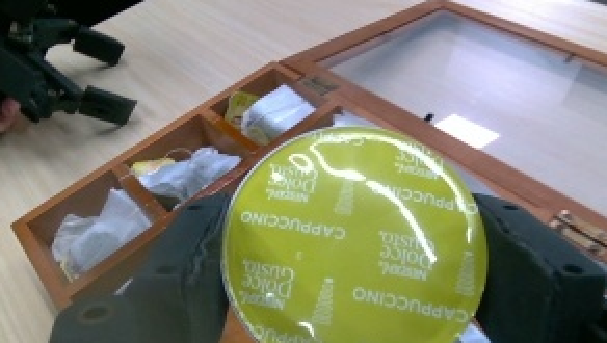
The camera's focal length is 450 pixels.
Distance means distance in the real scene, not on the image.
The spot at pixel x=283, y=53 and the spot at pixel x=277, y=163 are 14 inches apart.
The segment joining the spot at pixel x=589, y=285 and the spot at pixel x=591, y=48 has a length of 14 inches.
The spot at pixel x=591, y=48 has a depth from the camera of 14 inches.
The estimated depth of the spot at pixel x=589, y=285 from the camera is 3 inches.
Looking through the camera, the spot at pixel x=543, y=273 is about 3 inches away.
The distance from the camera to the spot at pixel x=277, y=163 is 4 inches.
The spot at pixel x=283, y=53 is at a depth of 17 inches.
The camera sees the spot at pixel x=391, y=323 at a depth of 3 inches.
